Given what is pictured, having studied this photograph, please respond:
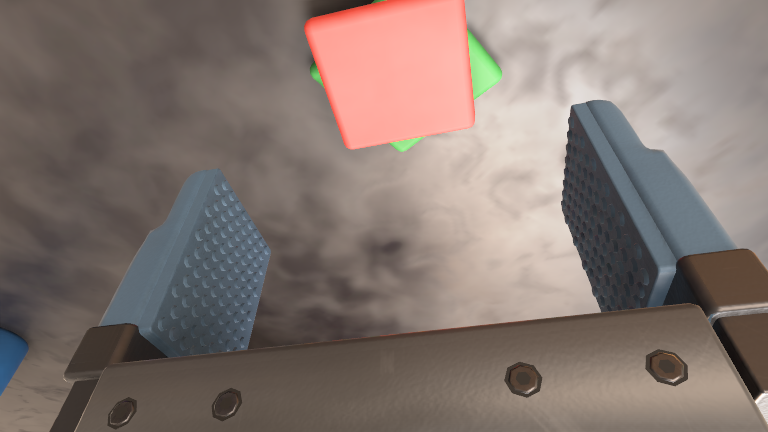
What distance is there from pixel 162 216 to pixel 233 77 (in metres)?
0.108

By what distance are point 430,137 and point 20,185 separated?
223 millimetres

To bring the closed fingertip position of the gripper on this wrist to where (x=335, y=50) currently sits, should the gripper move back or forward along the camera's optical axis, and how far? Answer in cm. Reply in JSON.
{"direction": "forward", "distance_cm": 3.8}

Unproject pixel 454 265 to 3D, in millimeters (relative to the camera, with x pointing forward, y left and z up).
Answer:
(288, -46, -32)

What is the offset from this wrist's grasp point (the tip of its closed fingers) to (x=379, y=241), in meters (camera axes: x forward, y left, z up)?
(0.141, 0.007, -0.024)

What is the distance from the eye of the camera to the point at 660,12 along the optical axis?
0.567 feet

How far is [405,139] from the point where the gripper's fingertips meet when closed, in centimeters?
7.3

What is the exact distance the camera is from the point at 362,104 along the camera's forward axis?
0.185 m

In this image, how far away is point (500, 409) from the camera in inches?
2.26

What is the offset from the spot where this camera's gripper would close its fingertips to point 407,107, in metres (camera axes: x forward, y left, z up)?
(0.055, -0.006, 0.037)

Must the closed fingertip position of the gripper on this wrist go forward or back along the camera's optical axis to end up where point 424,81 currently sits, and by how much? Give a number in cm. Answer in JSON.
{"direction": "forward", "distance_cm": 4.6}

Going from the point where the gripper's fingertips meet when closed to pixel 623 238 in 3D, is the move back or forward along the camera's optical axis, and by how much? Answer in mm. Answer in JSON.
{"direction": "back", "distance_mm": 45}

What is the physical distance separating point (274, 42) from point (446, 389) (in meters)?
0.164

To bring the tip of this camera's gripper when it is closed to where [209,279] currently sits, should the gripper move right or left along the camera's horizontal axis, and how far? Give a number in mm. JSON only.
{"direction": "left", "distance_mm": 48}

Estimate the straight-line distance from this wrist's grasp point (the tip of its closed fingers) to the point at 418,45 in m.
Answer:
0.067

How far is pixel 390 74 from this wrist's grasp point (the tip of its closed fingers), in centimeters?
6.5

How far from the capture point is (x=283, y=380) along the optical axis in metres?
0.067

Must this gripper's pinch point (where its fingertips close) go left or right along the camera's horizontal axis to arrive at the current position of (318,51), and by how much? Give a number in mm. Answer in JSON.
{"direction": "left", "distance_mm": 29}

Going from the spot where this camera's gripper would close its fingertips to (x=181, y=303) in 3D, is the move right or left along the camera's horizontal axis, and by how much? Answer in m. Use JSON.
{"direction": "left", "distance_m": 0.050}

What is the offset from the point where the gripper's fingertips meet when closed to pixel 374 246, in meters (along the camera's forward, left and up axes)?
(0.144, 0.010, -0.027)
